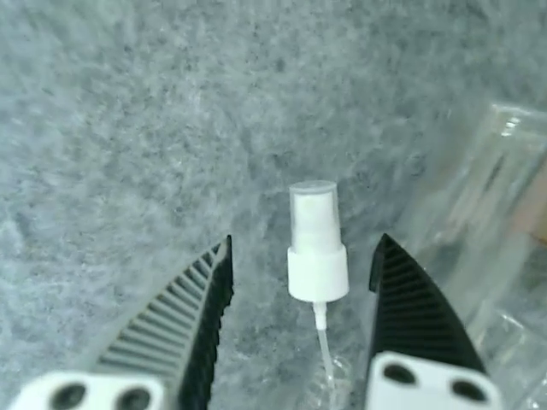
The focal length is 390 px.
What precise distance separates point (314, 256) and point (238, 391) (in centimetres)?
8.1

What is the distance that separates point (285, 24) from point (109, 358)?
11.8cm

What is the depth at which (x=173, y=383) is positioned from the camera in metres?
0.077

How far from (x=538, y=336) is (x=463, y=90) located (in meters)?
0.116

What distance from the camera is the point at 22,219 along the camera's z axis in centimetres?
14.4

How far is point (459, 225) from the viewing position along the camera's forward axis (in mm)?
157

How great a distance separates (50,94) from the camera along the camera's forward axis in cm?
13.6

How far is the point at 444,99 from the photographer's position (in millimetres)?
146

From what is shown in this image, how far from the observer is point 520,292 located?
0.167 metres

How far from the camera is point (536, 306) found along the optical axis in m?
0.169

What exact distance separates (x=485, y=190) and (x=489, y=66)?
0.156 ft

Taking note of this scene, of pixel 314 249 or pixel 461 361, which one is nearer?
pixel 461 361

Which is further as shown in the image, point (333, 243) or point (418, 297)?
point (333, 243)

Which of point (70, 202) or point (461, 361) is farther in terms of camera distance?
point (70, 202)

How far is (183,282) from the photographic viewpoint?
0.109 meters

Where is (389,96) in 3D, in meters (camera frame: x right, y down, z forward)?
(0.043, -0.041, 0.145)

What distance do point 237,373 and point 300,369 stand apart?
0.027 m

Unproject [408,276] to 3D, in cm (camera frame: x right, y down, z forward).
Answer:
(3.8, 2.0, 11.0)

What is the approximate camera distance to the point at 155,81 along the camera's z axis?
0.138 metres

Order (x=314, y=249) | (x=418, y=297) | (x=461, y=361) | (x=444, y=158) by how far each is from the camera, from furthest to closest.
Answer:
(x=444, y=158), (x=314, y=249), (x=418, y=297), (x=461, y=361)

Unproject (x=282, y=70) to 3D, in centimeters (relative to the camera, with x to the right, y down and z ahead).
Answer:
(0.3, -5.0, 14.0)

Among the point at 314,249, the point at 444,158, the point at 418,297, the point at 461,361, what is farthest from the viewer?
the point at 444,158
